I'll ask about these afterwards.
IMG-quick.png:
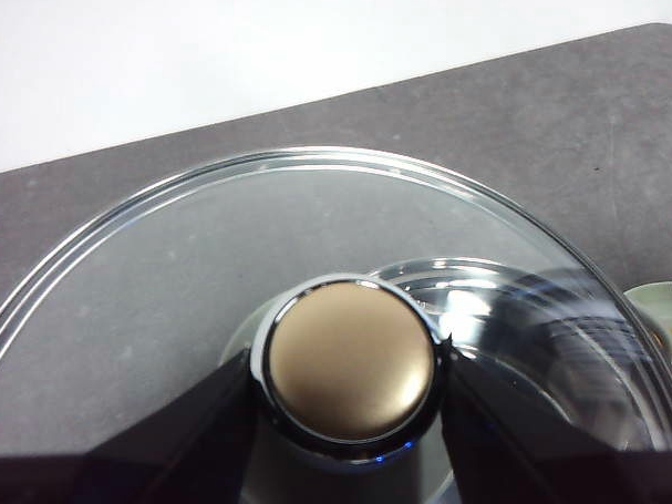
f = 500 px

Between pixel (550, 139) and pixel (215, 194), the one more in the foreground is pixel (215, 194).
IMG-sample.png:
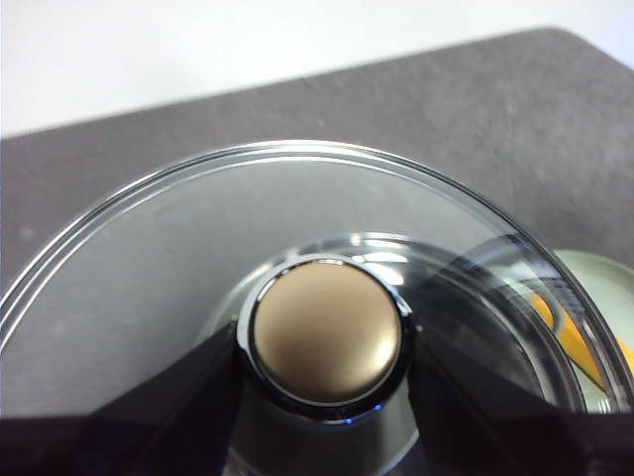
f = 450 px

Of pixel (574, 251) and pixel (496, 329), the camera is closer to pixel (496, 329).
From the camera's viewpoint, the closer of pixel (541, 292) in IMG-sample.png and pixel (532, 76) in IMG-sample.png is pixel (541, 292) in IMG-sample.png.
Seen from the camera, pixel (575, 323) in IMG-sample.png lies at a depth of 159 mm.
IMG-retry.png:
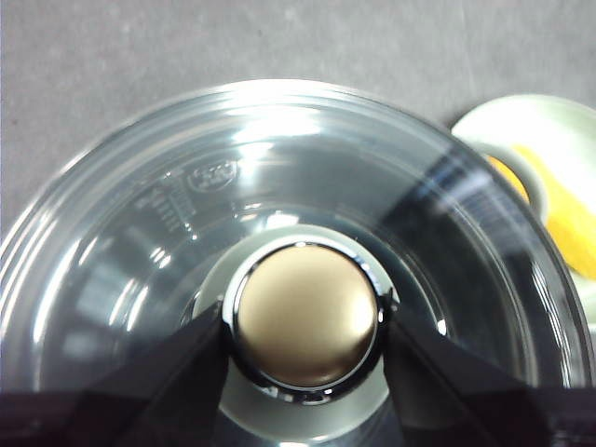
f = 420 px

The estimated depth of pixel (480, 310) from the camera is 180 mm.
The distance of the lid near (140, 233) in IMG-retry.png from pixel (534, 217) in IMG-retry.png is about 162 mm.
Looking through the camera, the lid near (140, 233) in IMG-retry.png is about 181 mm away.
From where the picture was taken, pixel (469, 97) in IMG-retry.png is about 406 mm away.
